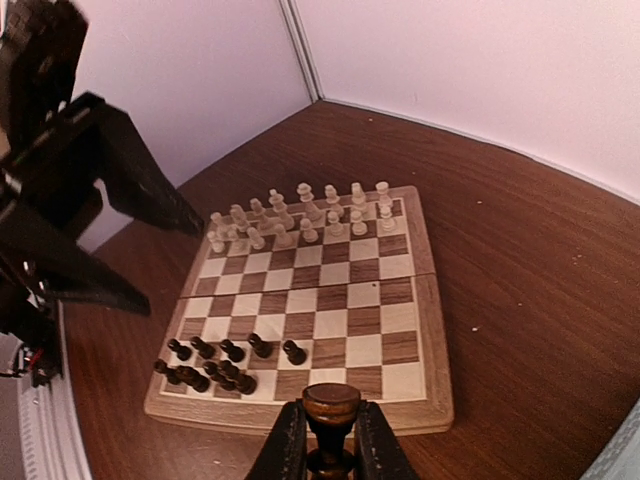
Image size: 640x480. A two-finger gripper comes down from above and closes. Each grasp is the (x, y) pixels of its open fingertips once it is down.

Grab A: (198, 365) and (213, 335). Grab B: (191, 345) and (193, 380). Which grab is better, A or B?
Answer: A

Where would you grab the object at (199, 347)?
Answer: [[204, 333], [206, 368]]

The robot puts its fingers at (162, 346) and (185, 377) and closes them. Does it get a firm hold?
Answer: No

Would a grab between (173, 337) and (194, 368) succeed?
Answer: Yes

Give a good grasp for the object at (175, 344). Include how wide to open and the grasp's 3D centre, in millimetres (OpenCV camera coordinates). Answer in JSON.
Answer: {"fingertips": [[174, 336], [194, 368]], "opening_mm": 54, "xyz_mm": [-143, 116, 311]}

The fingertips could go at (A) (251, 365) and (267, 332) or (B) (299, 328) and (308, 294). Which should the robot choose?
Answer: A

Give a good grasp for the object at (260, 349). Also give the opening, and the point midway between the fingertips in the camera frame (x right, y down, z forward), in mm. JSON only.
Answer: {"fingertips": [[254, 367], [268, 331]], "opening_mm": 37, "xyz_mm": [-57, 102, 294]}

